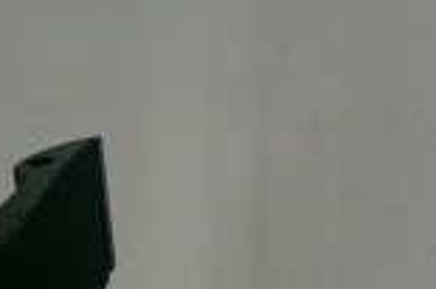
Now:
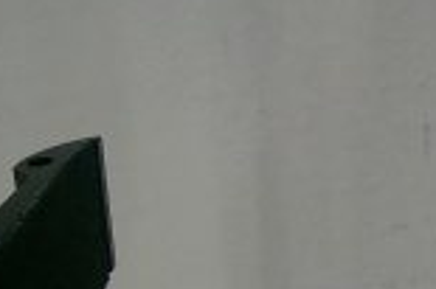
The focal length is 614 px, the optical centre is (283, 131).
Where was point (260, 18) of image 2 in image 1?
[318, 25]
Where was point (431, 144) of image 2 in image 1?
out of view
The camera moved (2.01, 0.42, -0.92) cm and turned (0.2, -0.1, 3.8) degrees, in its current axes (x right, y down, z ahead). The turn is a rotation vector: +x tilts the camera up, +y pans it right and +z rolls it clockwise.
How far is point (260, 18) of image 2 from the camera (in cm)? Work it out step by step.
Same point in image 1: (318, 25)
Lens distortion: small
With the camera's turn undone = (318, 25) rotated by (-0.2, 0.1, -3.8) degrees = (312, 25)
Parallax in x = 312 − 260 = 52 px
Pixels from centre = 312 − 283 = 29 px
Depth = (focal length × move right − pixels from centre × move ahead) / parallax = (614 × 2.01 − 29 × (-0.92)) / 52 = (1234.14 − (-26.68)) / 52 = 1260.82 / 52 = 24.2 cm
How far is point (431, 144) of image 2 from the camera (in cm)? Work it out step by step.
Same point in image 1: out of view, so can't triangulate
Depth by eye ≈ 26.0 cm
